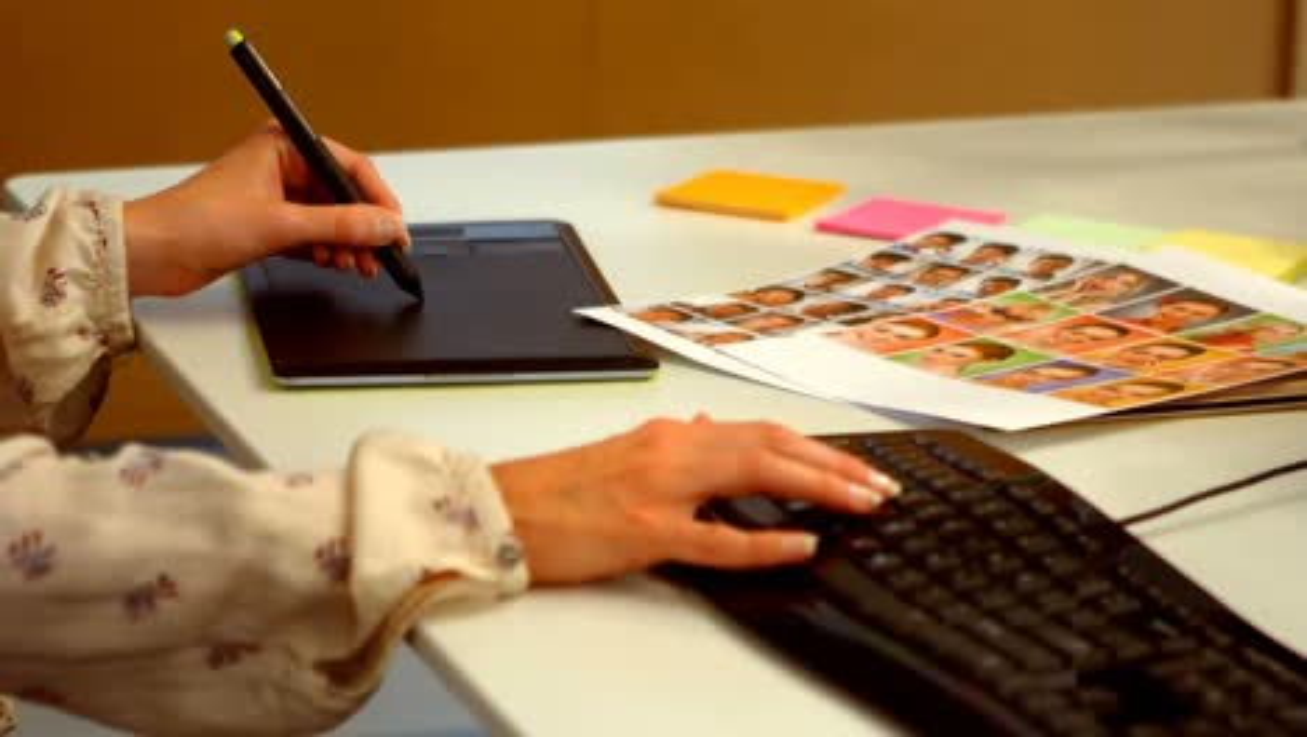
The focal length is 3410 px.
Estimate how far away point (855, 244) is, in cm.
167.6
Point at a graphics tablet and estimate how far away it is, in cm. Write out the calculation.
Location: (459, 316)
Edge pixels: (258, 322), (610, 300)
Size in pixels = √((610 - 258)² + (322 - 300)²) = 353 px
True size ≈ 15.7 cm
Depth = focal length · true size / size in pixels = 3410 · 15.7 / 353 = 151.7 cm
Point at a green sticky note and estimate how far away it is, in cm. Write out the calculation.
Location: (1093, 233)
Edge pixels: (1020, 224), (1157, 238)
Size in pixels = √((1157 - 1020)² + (238 - 224)²) = 138 px
True size ≈ 6.8 cm
Depth = focal length · true size / size in pixels = 3410 · 6.8 / 138 = 168.0 cm
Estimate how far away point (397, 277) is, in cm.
154.3
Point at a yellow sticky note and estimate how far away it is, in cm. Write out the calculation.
Location: (749, 194)
Edge pixels: (657, 194), (839, 194)
Size in pixels = 839 - 657 = 182 px
True size ≈ 9.4 cm
Depth = focal length · true size / size in pixels = 3410 · 9.4 / 182 = 176.1 cm
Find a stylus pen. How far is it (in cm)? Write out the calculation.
Location: (316, 152)
Edge pixels: (227, 32), (423, 300)
Size in pixels = √((423 - 227)² + (300 - 32)²) = 332 px
True size ≈ 15.3 cm
Depth = focal length · true size / size in pixels = 3410 · 15.3 / 332 = 157.1 cm
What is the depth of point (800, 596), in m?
1.225
